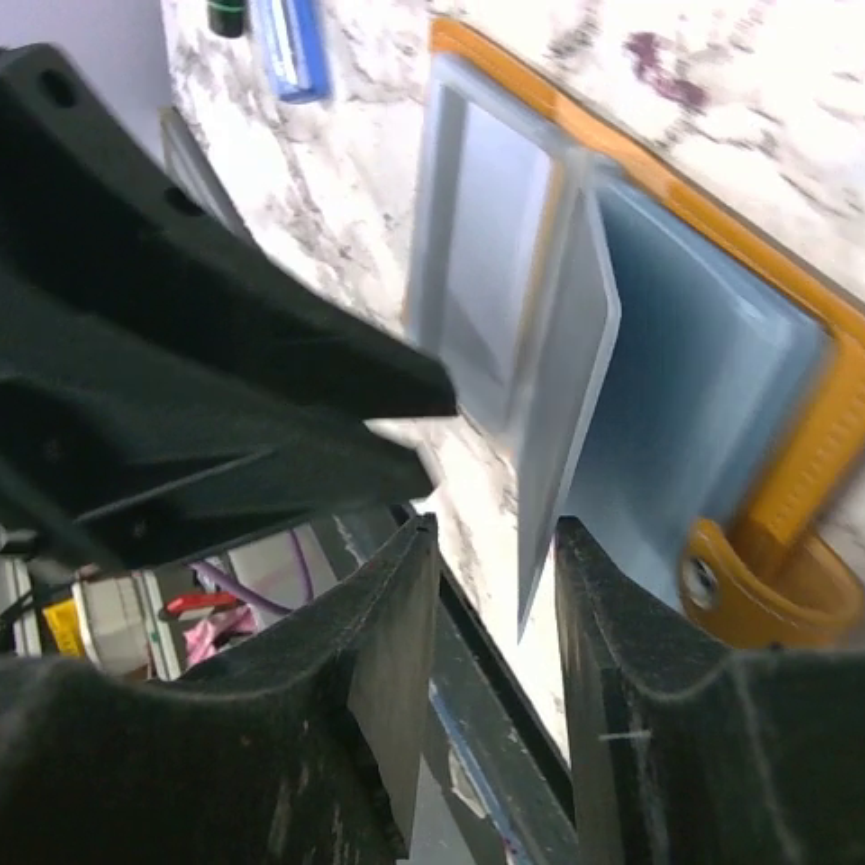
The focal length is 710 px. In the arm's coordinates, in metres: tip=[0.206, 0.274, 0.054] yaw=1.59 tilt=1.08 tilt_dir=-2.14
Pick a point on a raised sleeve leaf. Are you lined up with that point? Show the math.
Raised sleeve leaf: pixel (564, 415)
Going straight down, the gripper lands at: (612, 493)
Gap right in the picture ≈ 0.008 m (measured in the arm's xy plane; from this camera angle, the point appears left of the landing spot)
Gap up in the picture ≈ 0.025 m
Picture right, in the arm's axes = (cos(yaw), sin(yaw)) = (cos(1.59), sin(1.59)) = (-0.019, 1.000)
Picture up, in the arm's axes = (-sin(yaw), cos(yaw)) = (-1.000, -0.019)
Move = gap right × picture right + gap up × picture up = 0.008 × (-0.019, 1.000) + 0.025 × (-1.000, -0.019) = (-0.025, 0.008) m
Target = tip + move = (0.206, 0.274) + (-0.025, 0.008) = (0.181, 0.282) m
Distance to move = √((-0.025)² + 0.008²) = 0.026 m
Lined up (within 0.02 m)? 0.026 ≥ 0.02, so no
